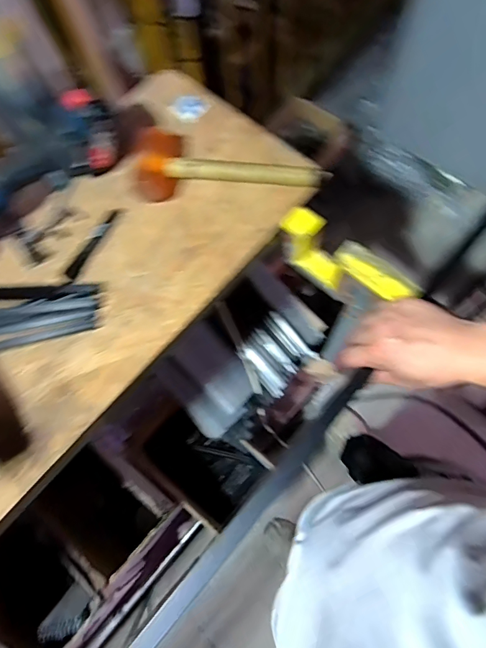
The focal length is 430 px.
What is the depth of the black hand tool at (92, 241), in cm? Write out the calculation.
Edges: (117, 209), (67, 279)
Real span across the view ≈ 13.6 cm
Span in pixels = √((117 − 67)² + (279 − 209)²) = 86 px
Distance from the camera = focal length × real span ÷ span in pixels = 430 × 13.6 ÷ 86 = 68.0 cm
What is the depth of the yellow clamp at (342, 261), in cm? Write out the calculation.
Edges: (289, 211), (413, 296)
Real span across the view ≈ 25.1 cm
Span in pixels = √((413 − 289)² + (296 − 211)²) = 150 px
Distance from the camera = focal length × real span ÷ span in pixels = 430 × 25.1 ÷ 150 = 72.0 cm
